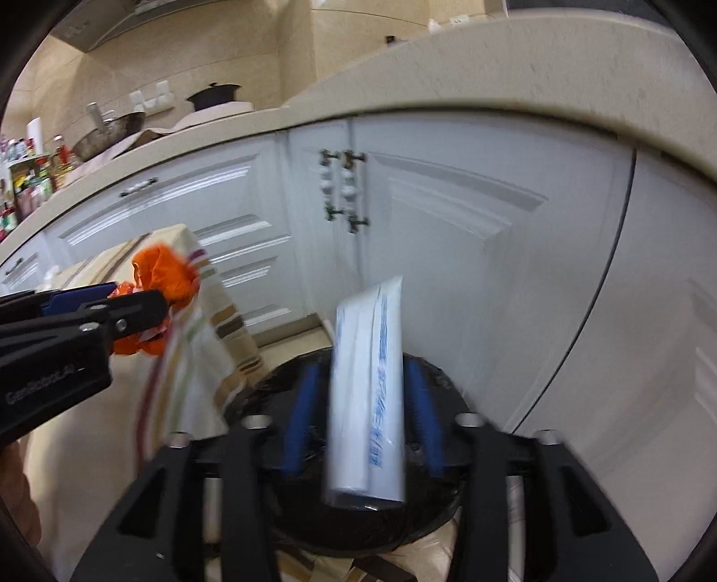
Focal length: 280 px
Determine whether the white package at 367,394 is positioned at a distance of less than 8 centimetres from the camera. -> No
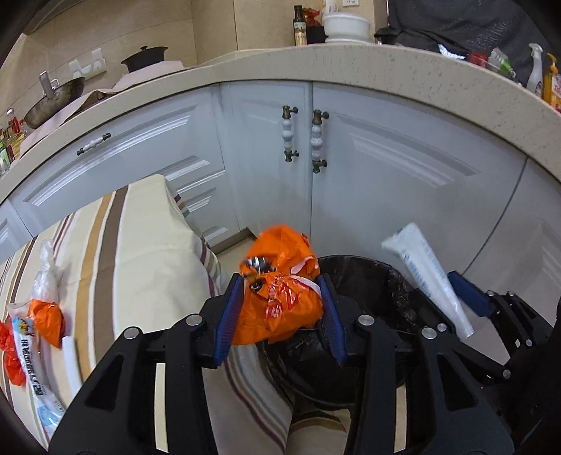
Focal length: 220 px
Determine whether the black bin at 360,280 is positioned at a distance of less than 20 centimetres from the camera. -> No
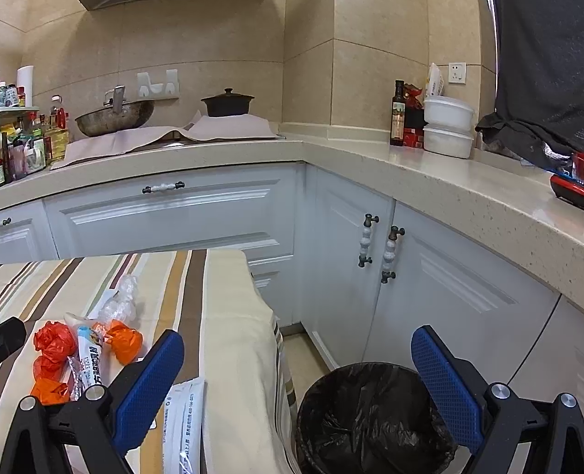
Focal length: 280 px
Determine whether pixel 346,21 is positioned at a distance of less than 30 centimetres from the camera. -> No
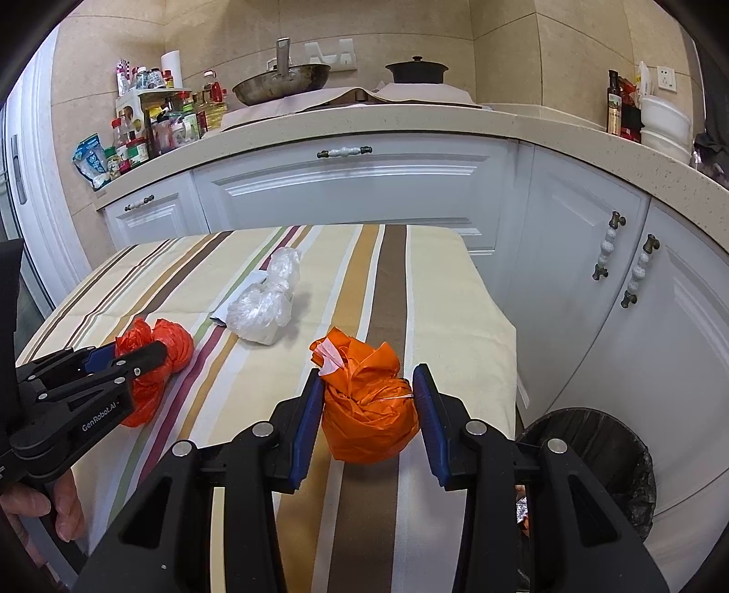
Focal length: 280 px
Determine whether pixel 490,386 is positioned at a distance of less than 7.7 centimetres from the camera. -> No
